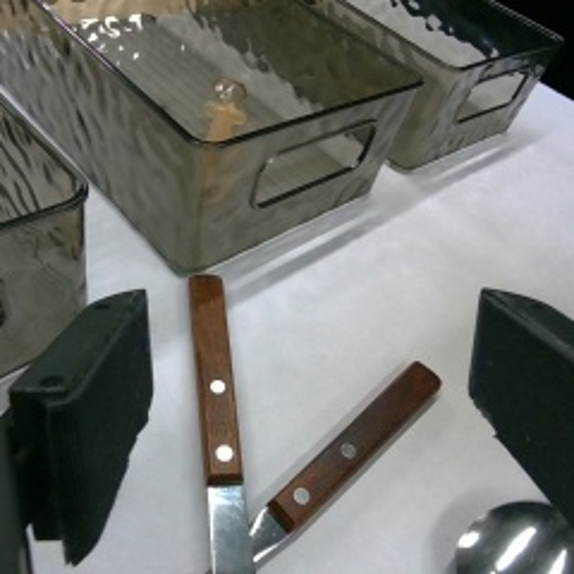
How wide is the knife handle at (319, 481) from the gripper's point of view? I'd estimate 1.4 centimeters.
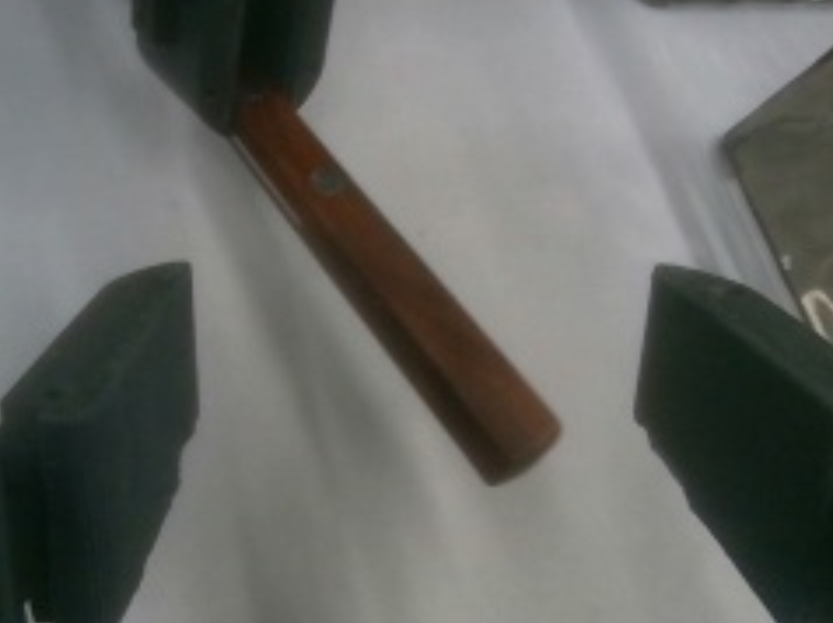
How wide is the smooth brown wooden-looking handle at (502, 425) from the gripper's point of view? I'd estimate 1.2 centimeters.
